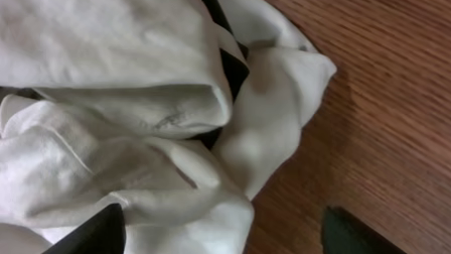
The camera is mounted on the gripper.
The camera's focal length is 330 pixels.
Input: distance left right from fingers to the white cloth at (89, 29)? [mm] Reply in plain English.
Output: 49 mm left, more or less.
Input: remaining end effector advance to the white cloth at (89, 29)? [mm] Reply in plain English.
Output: Approx. 40 mm.
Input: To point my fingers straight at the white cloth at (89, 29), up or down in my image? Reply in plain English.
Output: Up, as the camera sees it.
